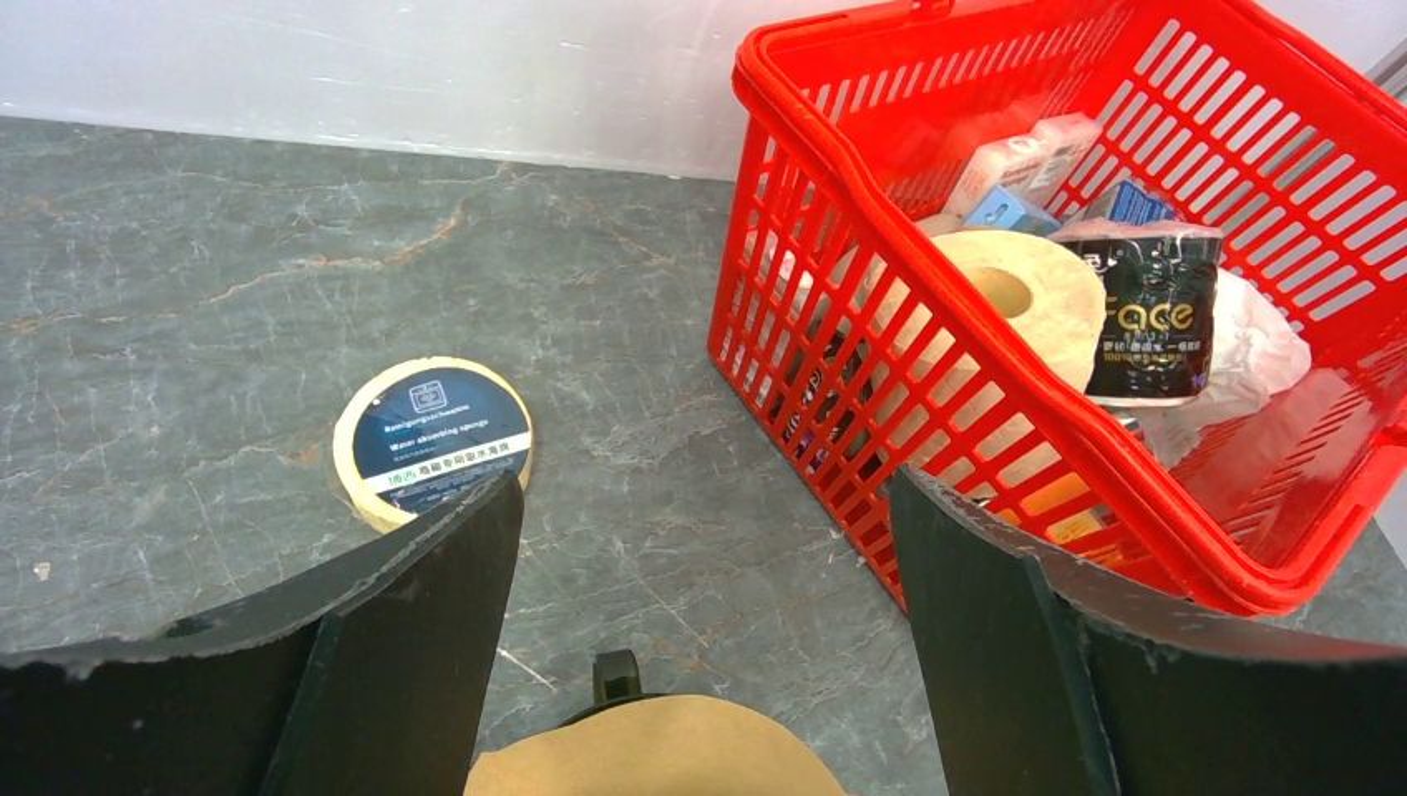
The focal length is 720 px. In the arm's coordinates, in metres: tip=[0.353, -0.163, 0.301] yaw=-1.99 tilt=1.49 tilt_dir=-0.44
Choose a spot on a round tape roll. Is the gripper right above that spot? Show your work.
Round tape roll: at (432, 431)
Where the gripper would land: (620, 656)
Error right in the image ≈ -0.102 m
Error up in the image ≈ 0.147 m
Image right, in the arm's axes = (cos(yaw), sin(yaw)) = (cos(-1.99), sin(-1.99)) = (-0.407, -0.913)
Image up, in the arm's axes = (-sin(yaw), cos(yaw)) = (0.913, -0.407)
Move = error right · image right + error up · image up = -0.102 · (-0.407, -0.913) + 0.147 · (0.913, -0.407) = (0.176, 0.033) m
New position = tip + move = (0.353, -0.163) + (0.176, 0.033) = (0.529, -0.130) m
Distance to move = √(0.176² + 0.033²) = 0.179 m
Lined up (within 0.02 m)? 0.179 ≥ 0.02, so no
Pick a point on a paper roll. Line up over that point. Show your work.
Paper roll: at (1037, 282)
Where the gripper would land: (620, 656)
Error right in the image ≈ 0.194 m
Error up in the image ≈ 0.185 m
Image right, in the arm's axes = (cos(yaw), sin(yaw)) = (cos(-1.99), sin(-1.99)) = (-0.407, -0.913)
Image up, in the arm's axes = (-sin(yaw), cos(yaw)) = (0.913, -0.407)
Move = error right · image right + error up · image up = 0.194 · (-0.407, -0.913) + 0.185 · (0.913, -0.407) = (0.090, -0.252) m
New position = tip + move = (0.353, -0.163) + (0.090, -0.252) = (0.443, -0.415) m
Distance to move = √(0.090² + (-0.252)²) = 0.268 m
Lined up before moving (within 0.02 m)? 0.268 ≥ 0.02, so no
